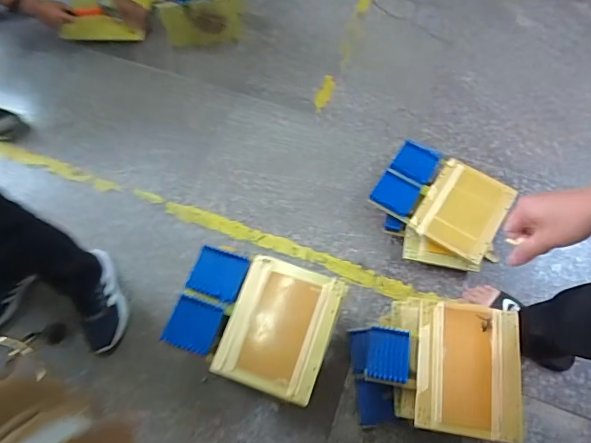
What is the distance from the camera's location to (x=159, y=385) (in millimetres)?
1039

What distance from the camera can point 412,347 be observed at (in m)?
0.86

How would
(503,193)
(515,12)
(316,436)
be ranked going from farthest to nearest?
(515,12), (503,193), (316,436)

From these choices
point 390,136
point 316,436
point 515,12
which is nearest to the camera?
point 316,436

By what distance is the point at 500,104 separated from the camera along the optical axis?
52.87 inches

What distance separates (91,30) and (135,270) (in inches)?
33.06

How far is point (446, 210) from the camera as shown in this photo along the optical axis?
1.11 metres

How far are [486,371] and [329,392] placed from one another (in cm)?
38.2

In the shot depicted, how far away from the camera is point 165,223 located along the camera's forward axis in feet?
4.02

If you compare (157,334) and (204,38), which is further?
(204,38)

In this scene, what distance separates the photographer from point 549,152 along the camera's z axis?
126.6 cm

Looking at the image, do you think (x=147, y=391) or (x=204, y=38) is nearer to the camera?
(x=147, y=391)

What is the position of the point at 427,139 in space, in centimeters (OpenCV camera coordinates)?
(41.0, -25.3, 130.7)

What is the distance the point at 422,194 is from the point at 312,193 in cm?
31.4

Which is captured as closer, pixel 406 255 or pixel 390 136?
pixel 406 255

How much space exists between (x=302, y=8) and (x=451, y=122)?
2.200ft

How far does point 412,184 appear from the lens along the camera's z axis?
1.15m

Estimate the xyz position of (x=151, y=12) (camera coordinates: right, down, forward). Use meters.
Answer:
(-0.504, -0.732, 1.482)

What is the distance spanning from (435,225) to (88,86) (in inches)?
49.33

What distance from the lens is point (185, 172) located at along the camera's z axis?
4.232ft

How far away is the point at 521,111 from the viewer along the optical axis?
133.5cm

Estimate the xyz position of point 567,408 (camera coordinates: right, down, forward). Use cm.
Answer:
(64.8, 44.5, 100.4)

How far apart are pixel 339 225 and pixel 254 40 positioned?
74.5cm
